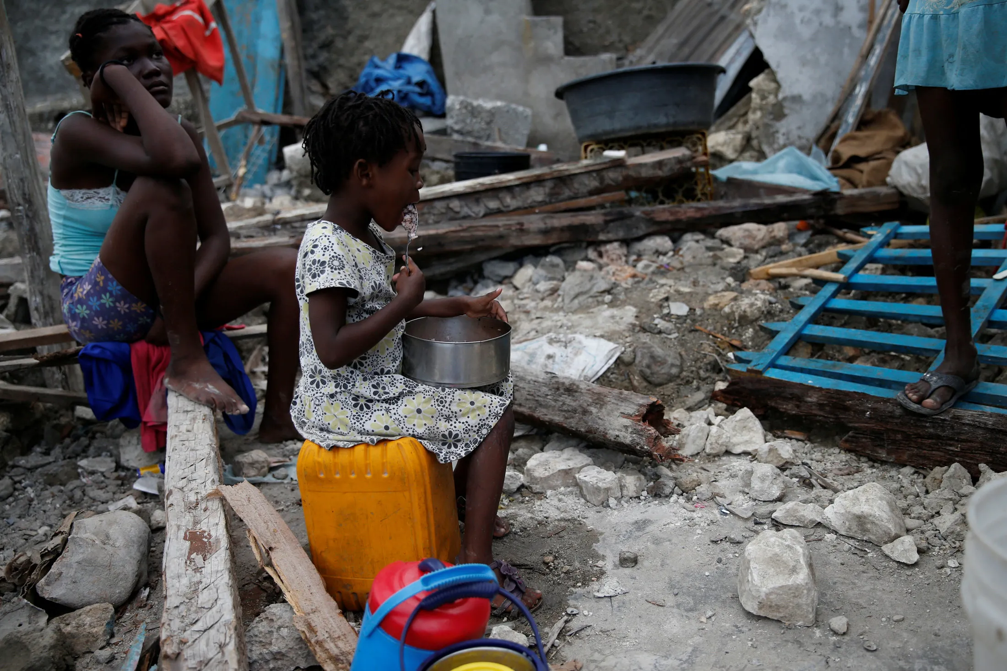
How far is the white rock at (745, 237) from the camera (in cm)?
444.1
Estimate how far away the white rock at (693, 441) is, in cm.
280.9
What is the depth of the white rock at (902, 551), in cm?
206.8
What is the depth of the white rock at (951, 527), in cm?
215.4
